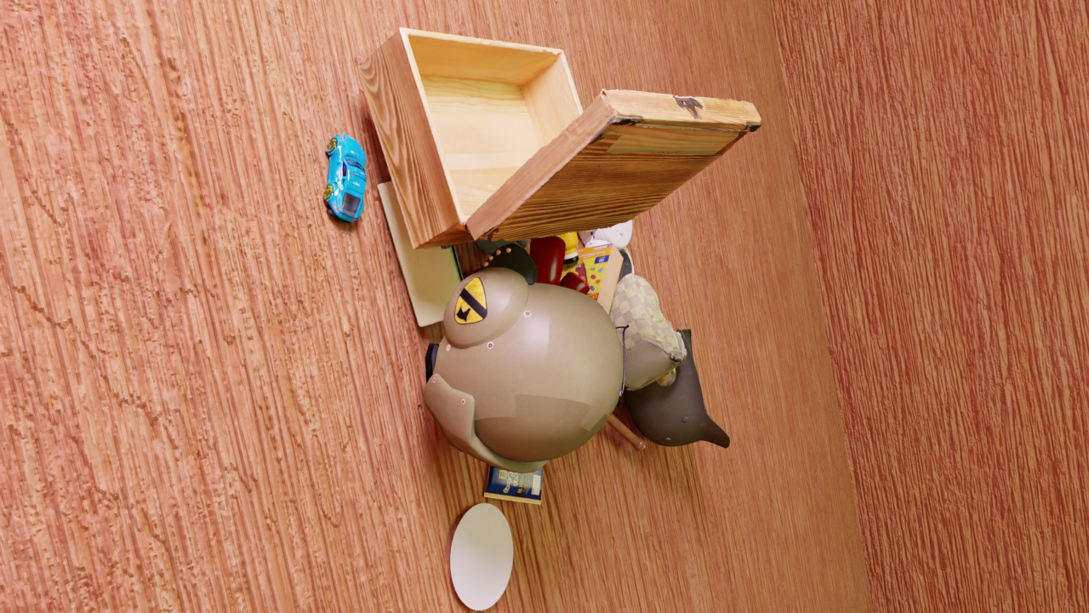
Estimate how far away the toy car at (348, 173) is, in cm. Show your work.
Edges: (348, 135), (342, 221)
Physical size ≈ 10.0 cm
Apparent size = √((348 - 342)² + (221 - 135)²) = 86 px
Focal length ≈ 780 px
Depth = focal length × physical size / apparent size = 780 × 10.0 / 86 = 90.7 cm
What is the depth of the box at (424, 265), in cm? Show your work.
Edges: (389, 182), (432, 324)
Physical size ≈ 19.2 cm
Apparent size = √((432 - 389)² + (324 - 182)²) = 148 px
Depth = focal length × physical size / apparent size = 780 × 19.2 / 148 = 101.2 cm
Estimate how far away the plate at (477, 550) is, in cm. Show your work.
Edges: (481, 502), (481, 610)
Physical size ≈ 14.3 cm
Apparent size = 610 - 502 = 108 px
Depth = focal length × physical size / apparent size = 780 × 14.3 / 108 = 103.3 cm
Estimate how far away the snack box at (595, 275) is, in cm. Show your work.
Edges: (563, 269), (610, 311)
Physical size ≈ 10.3 cm
Apparent size = √((610 - 563)² + (311 - 269)²) = 63 px
Depth = focal length × physical size / apparent size = 780 × 10.3 / 63 = 127.5 cm
